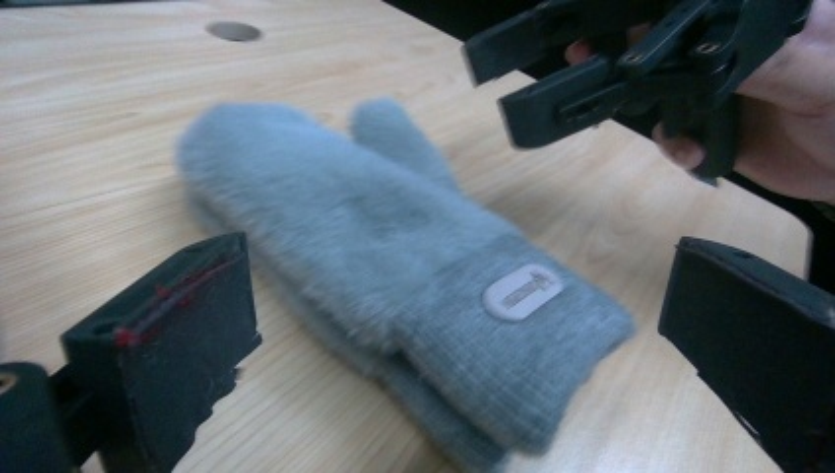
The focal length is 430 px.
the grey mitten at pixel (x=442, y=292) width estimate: 7.7 centimetres.
